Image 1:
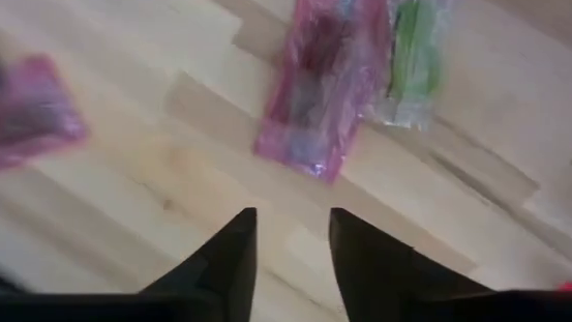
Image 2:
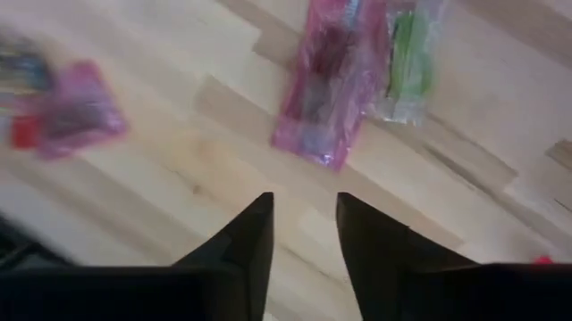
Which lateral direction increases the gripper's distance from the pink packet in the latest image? right
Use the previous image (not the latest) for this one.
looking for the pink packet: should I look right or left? left
